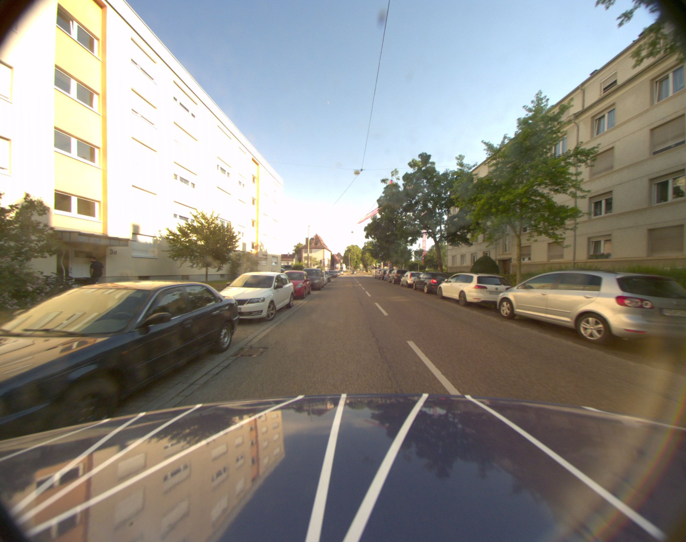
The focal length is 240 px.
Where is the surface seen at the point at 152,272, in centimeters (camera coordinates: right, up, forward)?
(-1215, 10, 1522)

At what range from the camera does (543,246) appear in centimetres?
2235

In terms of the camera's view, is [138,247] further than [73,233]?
Yes

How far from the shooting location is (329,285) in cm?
2535

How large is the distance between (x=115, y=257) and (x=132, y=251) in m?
1.15

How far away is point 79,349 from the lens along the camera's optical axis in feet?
7.90

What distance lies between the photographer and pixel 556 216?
13531 mm

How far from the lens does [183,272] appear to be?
17.9 meters

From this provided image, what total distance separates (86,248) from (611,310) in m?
18.7

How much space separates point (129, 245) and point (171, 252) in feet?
6.38

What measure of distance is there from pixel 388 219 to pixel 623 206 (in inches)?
670

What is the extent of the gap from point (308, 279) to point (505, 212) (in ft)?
39.5

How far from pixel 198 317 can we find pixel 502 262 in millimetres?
32717

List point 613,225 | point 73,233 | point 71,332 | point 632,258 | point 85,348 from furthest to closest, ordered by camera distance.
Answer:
point 613,225, point 632,258, point 73,233, point 71,332, point 85,348

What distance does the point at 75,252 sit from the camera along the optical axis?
38.3ft

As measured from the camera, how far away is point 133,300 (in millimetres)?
3169

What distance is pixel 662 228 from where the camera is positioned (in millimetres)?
14100

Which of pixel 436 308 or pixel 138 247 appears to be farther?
pixel 138 247

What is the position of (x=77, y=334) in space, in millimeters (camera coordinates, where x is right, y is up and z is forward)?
(-3657, -831, 3299)

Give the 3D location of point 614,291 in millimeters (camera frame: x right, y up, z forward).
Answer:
(5391, -349, 4810)

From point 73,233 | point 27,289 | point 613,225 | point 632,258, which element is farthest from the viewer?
point 613,225

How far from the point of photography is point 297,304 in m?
11.8

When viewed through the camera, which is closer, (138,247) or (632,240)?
(138,247)
